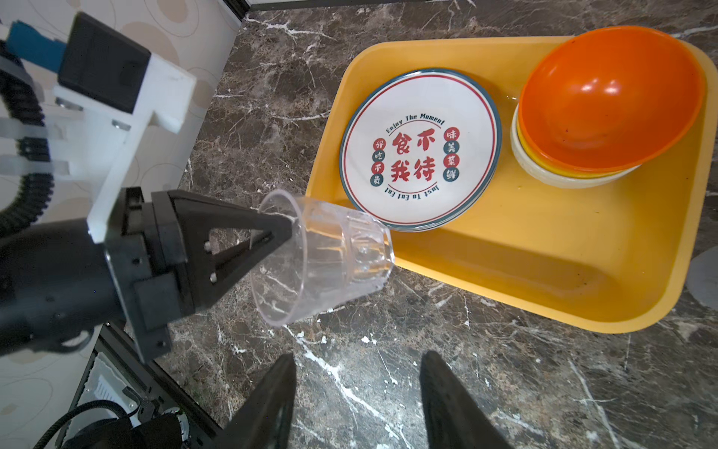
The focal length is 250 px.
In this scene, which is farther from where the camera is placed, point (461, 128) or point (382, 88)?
point (382, 88)

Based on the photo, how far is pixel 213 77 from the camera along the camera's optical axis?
2.005 feet

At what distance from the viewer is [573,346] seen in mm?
257

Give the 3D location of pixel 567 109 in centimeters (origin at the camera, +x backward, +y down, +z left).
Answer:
(-23.6, -10.0, -19.6)

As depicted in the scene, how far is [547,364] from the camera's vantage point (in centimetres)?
26.1

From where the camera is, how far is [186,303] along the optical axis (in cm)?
14.7

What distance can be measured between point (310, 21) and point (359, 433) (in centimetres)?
64.6

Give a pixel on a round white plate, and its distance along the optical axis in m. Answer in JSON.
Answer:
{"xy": [420, 152], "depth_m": 0.324}

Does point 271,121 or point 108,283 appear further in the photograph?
point 271,121

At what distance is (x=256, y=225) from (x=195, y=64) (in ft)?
1.98

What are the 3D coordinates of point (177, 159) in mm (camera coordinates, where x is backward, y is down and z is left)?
(-589, -139, 427)

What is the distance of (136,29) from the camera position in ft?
1.56

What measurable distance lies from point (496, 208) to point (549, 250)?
67 mm

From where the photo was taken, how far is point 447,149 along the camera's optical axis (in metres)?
0.31

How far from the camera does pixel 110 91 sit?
116 mm

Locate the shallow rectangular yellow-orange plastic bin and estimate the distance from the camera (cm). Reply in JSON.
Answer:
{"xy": [544, 272], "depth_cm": 27.4}

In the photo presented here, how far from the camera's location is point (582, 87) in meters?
0.23

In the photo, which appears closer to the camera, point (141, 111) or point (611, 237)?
point (141, 111)

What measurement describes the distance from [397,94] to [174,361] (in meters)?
0.57
